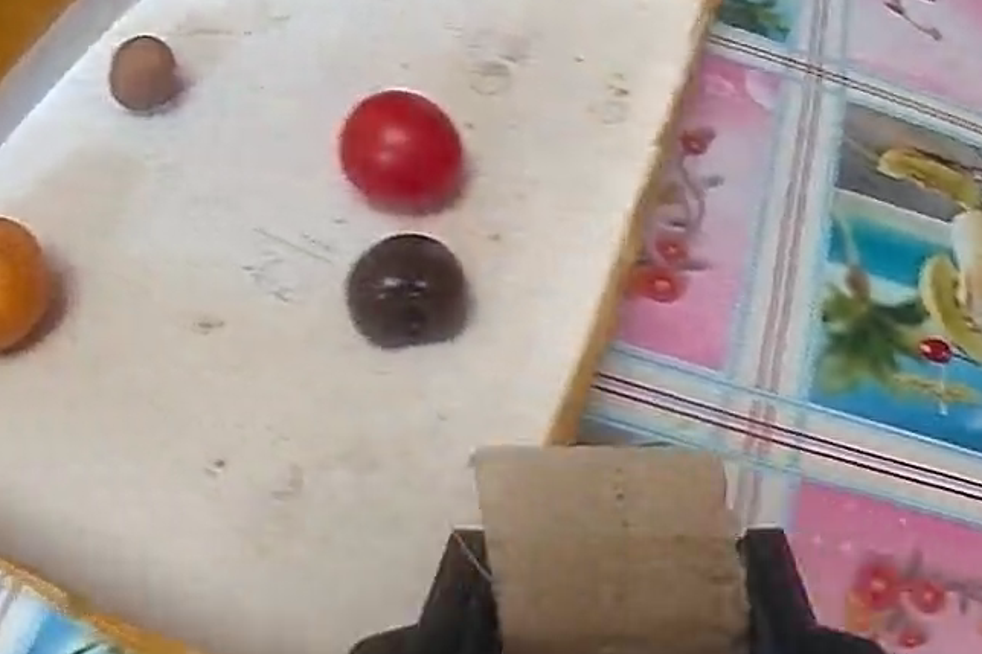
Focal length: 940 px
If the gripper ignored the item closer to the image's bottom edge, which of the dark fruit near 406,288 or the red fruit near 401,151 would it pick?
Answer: the red fruit
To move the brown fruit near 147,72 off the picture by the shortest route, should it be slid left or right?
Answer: left
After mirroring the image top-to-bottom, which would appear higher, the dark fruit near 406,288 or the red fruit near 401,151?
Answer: the dark fruit
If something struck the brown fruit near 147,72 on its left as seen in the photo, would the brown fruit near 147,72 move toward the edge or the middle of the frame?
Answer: the middle
